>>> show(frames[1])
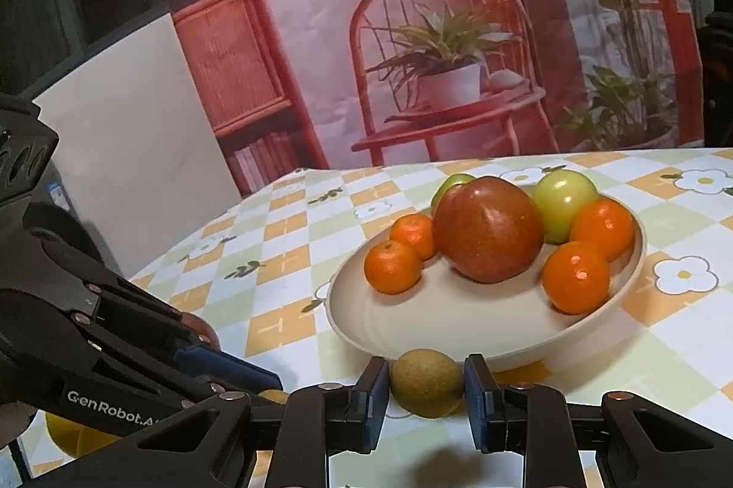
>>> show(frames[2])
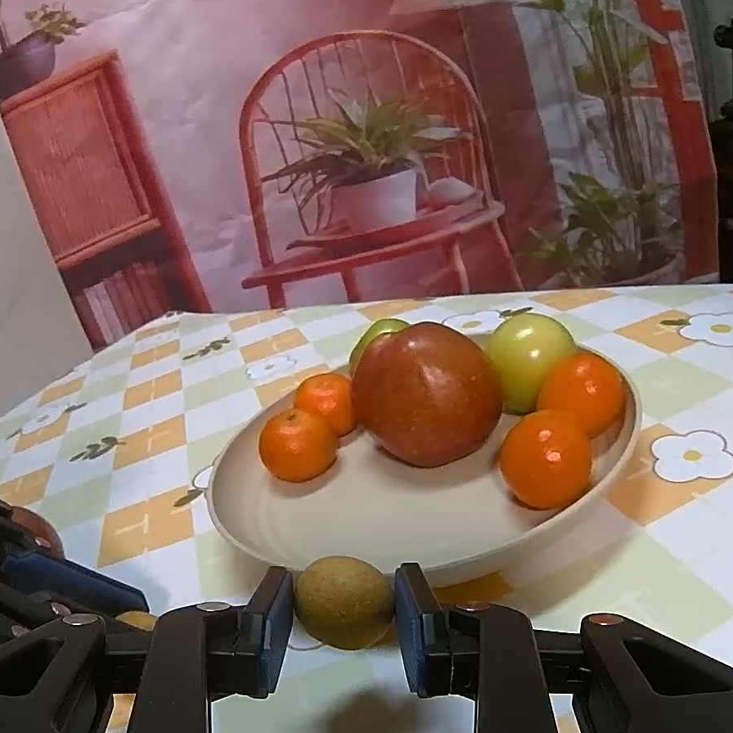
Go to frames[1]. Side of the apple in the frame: right.
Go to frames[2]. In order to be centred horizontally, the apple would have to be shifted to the left.
